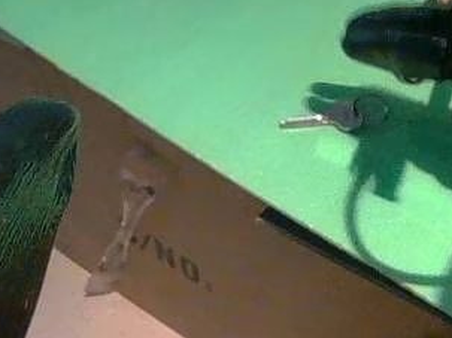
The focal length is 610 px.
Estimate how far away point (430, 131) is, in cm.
37.7
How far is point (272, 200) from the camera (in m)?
0.343
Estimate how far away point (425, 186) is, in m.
0.350
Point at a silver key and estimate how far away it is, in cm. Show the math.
Location: (342, 115)
Edge pixels: (279, 123), (362, 114)
Size in the image = sqrt((362 - 279)^2 + (123 - 114)^2) = 83 px
Real size ≈ 5.3 cm
Distance from the camera = focal length * real size / size in the image = 610 * 5.3 / 83 = 39.0 cm
